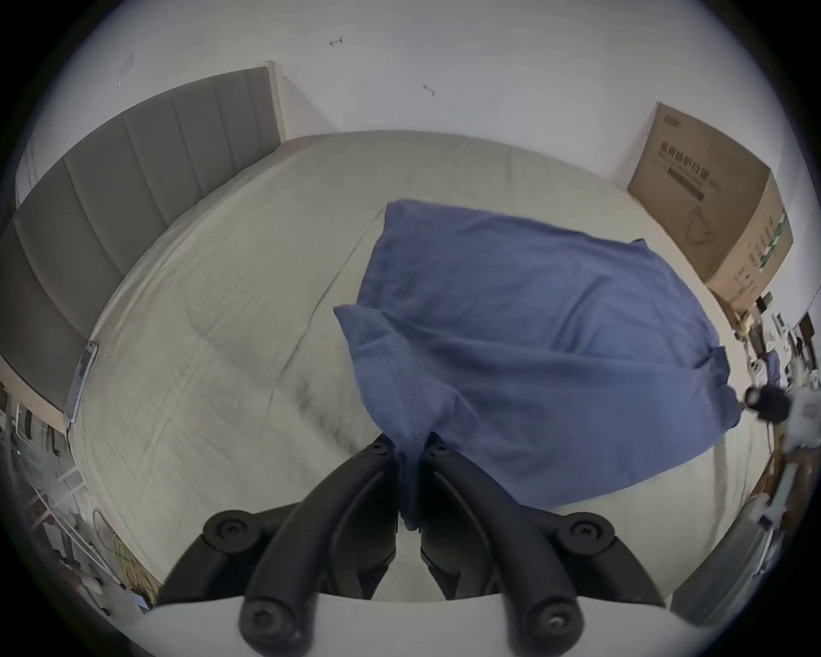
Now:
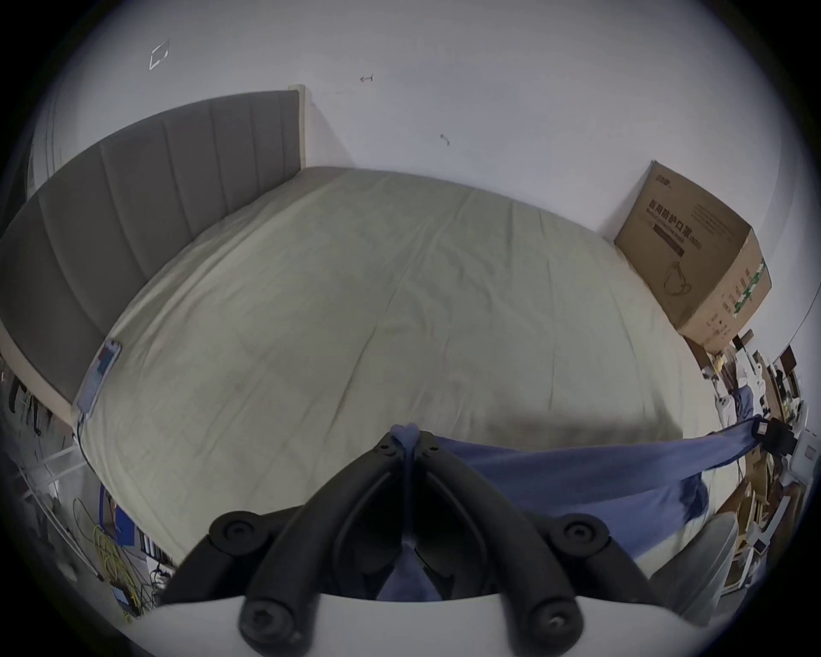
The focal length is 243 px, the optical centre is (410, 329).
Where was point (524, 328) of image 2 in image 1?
[536, 268]
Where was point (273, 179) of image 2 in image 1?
[249, 157]
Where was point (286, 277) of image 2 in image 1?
[245, 242]
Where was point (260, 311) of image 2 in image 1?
[214, 282]
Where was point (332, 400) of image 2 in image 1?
[277, 374]
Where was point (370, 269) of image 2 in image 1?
[338, 218]
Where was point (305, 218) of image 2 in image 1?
[276, 183]
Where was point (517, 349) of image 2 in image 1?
[527, 294]
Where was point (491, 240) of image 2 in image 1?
[487, 180]
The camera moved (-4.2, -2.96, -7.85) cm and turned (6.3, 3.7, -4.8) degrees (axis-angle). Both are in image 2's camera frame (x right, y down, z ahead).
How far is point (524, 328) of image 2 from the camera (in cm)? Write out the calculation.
Same point in image 1: (536, 268)
Lens distortion: too large to triangulate
Depth by eye ≈ 36.1 cm
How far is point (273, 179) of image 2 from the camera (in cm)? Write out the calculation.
Same point in image 1: (249, 157)
Lens distortion: too large to triangulate
Depth by eye ≈ 66.4 cm
